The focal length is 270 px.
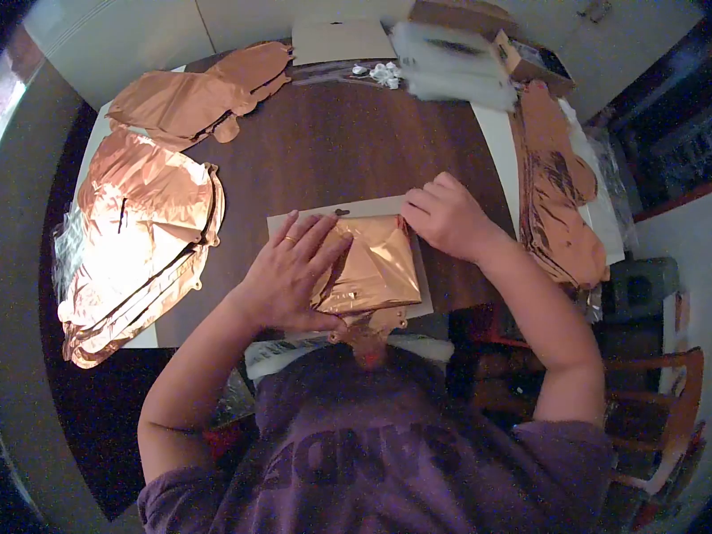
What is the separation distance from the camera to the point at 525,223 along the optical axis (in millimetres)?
375

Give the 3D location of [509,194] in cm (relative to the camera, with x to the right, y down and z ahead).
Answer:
(24.6, -11.6, 37.9)

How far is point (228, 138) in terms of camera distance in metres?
0.367

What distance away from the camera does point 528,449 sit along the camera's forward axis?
207 millimetres

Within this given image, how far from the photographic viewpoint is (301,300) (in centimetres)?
30.3

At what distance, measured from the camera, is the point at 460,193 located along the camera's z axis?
294 millimetres

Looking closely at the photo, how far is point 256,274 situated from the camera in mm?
295

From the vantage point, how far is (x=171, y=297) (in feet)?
1.062

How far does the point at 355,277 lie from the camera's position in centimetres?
33.5

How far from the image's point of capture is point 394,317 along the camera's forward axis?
0.340 metres

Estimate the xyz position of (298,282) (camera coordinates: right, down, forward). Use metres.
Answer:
(-0.063, 0.018, 0.300)

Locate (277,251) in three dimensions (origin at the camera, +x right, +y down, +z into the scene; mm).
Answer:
(-91, -18, 311)
